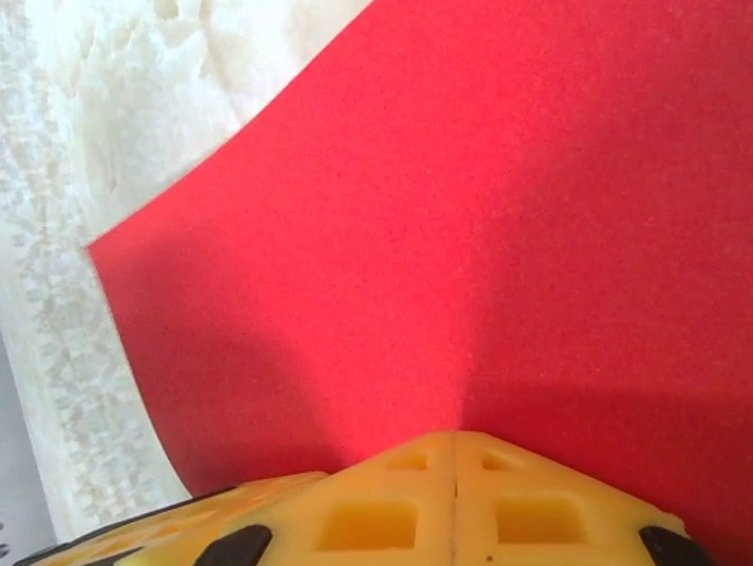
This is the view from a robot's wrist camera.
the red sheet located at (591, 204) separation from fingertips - 1.9 inches
